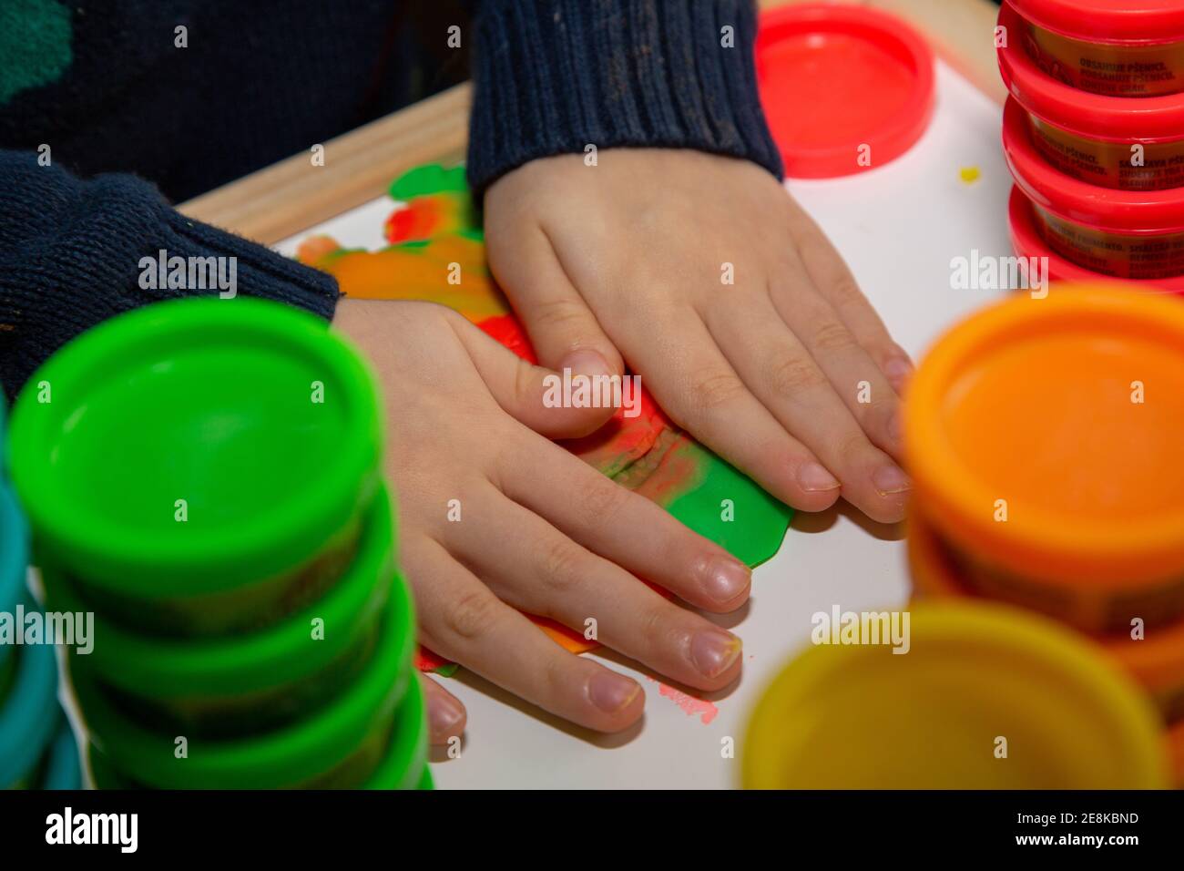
Quick check: how far is the plastic lid seen at x=954, y=712 from the green play doh container seen at x=257, y=657? (Unit: inches) -> about 3.1 in
The plastic lid seen at x=954, y=712 — real length? (Unit: inches) -> about 1.8 in
